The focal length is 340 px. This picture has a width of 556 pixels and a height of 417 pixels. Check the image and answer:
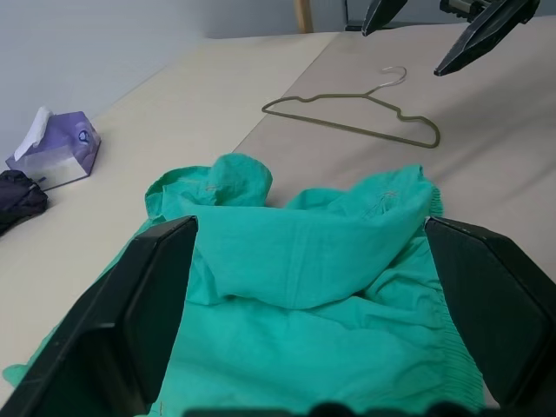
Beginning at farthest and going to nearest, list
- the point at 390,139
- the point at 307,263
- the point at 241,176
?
the point at 390,139
the point at 241,176
the point at 307,263

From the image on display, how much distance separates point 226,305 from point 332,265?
94mm

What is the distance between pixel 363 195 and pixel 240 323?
14.5 centimetres

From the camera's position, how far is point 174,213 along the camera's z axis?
0.297 meters

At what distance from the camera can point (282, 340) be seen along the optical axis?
242 mm

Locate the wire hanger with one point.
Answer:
[356, 113]

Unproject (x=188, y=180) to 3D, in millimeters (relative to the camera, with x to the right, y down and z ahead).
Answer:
(-92, -32, 356)

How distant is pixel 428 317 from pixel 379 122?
287mm

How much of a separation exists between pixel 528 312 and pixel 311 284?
188mm

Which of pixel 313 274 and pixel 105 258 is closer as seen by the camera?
pixel 313 274

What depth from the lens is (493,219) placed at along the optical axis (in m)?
0.281

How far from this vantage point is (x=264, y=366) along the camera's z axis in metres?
0.231

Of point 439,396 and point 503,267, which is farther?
point 439,396

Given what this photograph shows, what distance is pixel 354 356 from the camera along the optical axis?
0.219 meters

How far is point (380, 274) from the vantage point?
249 millimetres

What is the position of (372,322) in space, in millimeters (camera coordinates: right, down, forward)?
(65, 76, 231)

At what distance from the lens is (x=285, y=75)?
624 millimetres

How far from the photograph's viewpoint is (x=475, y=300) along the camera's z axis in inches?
3.07
